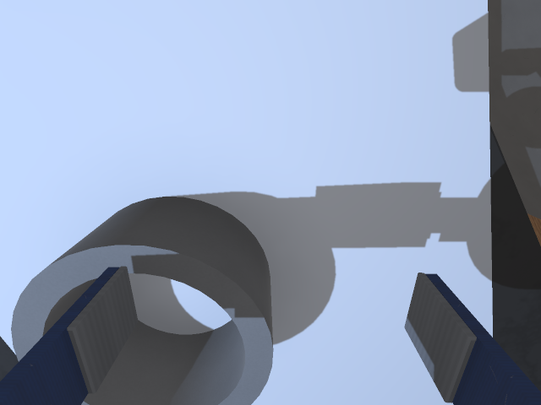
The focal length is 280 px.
Input: Depth to point (528, 164), please. I need it in cm. Write numbers in words.
Output: Sixty-six centimetres.
Input: What depth does the camera see point (309, 306) at, in cm? Write numbers in words.
Output: Sixteen centimetres.
Input: depth of point (356, 262)
I need it in cm. Write numbers in words.
Output: Fifteen centimetres.
Input: Is point (6, 224) at a shallower depth than point (161, 228)?
Output: Nope.
Input: Depth estimate for point (232, 62), please. I need it in cm. Write numbers in words.
Output: Twelve centimetres.
Input: Point (356, 262) is how far from point (163, 106), in cm? Write numbers in words.
Output: Twelve centimetres.
Input: Can you measure point (309, 306) to point (161, 228), in cm? Write numbers in words.
Output: Ten centimetres.
